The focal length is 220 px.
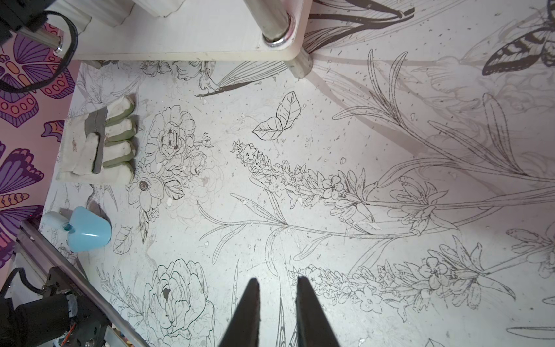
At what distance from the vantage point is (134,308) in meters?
0.332

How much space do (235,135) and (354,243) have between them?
17.9 cm

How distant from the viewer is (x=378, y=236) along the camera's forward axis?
0.199m

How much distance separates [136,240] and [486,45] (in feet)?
1.532

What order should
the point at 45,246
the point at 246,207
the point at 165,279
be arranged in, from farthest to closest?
1. the point at 45,246
2. the point at 165,279
3. the point at 246,207

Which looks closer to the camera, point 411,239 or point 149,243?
point 411,239

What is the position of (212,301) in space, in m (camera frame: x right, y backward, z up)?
(-0.079, -0.271, -0.143)

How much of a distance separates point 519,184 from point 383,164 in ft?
0.295

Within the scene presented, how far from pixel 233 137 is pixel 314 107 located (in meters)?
0.109

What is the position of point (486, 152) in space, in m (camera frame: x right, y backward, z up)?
(0.162, -0.171, 0.016)

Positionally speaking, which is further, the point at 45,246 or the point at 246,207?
the point at 45,246

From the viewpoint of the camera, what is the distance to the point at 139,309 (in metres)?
0.327

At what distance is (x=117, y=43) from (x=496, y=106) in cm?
44.0

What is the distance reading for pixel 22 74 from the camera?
484mm

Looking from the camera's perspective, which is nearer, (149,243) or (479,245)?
(479,245)

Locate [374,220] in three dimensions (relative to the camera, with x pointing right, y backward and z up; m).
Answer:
(0.087, -0.201, -0.039)

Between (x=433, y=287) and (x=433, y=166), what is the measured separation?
0.090 metres

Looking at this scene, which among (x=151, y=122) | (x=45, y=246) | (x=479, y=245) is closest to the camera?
(x=479, y=245)

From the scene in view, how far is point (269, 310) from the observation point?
23.8 cm

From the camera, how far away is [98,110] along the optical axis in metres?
0.422

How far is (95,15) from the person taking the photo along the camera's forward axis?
0.994 feet

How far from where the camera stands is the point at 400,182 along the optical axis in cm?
19.4

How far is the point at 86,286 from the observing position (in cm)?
38.8
